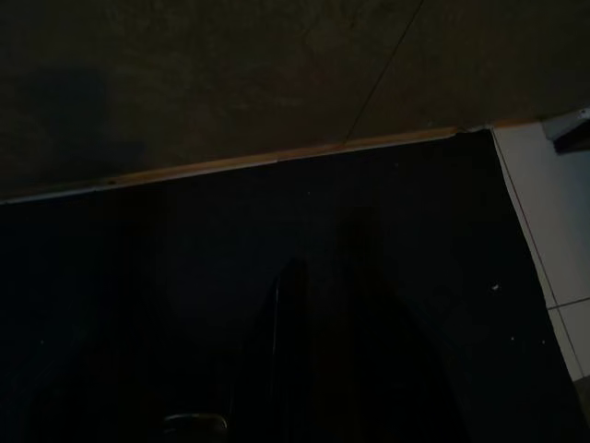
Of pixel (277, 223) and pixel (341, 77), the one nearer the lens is pixel (341, 77).
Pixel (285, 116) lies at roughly 21.8 in from the camera.
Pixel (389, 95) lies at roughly 21.7 in from the camera.
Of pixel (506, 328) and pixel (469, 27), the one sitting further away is pixel (506, 328).
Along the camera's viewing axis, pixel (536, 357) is 27.5 in out.
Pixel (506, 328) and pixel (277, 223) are 18.5 in apart.
